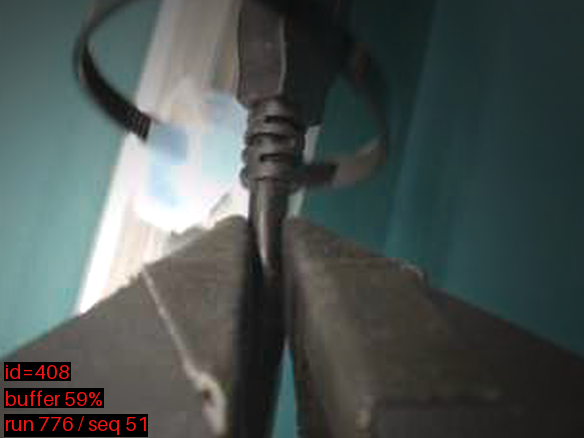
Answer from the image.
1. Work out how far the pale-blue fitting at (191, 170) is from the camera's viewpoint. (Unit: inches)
7.4
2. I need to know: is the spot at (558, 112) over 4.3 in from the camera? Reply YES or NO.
YES
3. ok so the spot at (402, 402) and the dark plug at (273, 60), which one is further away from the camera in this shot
dark plug at (273, 60)
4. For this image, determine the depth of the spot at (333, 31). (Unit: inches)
6.3
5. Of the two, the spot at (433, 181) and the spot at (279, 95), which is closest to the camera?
spot at (279, 95)
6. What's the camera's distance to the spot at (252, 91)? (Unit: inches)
6.3
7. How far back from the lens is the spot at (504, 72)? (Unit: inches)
9.6
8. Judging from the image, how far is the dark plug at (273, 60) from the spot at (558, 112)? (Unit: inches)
3.9
